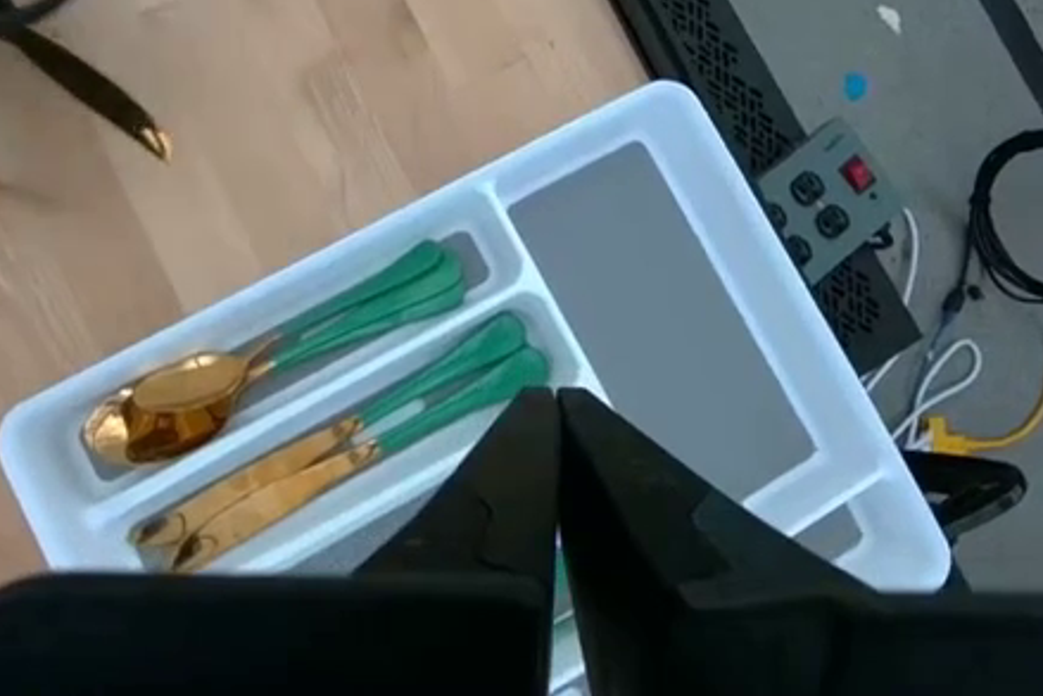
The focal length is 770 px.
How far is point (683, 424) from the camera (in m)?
0.434
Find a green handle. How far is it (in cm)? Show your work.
Location: (495, 338)
Edge pixels: (360, 417), (520, 325)
Size in pixels = sqrt((520 - 360)^2 + (417 - 325)^2) = 185 px
True size ≈ 9.9 cm
Distance from the camera = focal length * true size / size in pixels = 770 * 9.9 / 185 = 41.2 cm
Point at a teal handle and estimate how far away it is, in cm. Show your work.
Location: (426, 298)
Edge pixels: (296, 365), (461, 276)
Size in pixels = sqrt((461 - 296)^2 + (365 - 276)^2) = 187 px
True size ≈ 9.9 cm
Distance from the camera = focal length * true size / size in pixels = 770 * 9.9 / 187 = 40.8 cm
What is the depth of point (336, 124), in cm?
43.3
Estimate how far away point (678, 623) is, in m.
0.060
